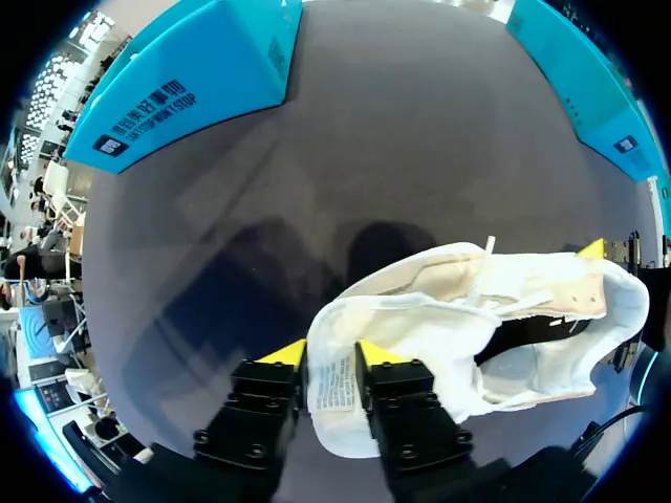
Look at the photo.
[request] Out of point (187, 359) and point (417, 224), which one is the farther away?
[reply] point (187, 359)
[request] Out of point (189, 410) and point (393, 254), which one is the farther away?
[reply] point (189, 410)
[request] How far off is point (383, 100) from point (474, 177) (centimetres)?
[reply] 11.3
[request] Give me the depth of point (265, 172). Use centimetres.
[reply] 18.8
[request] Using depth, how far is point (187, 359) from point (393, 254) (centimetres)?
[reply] 25.4
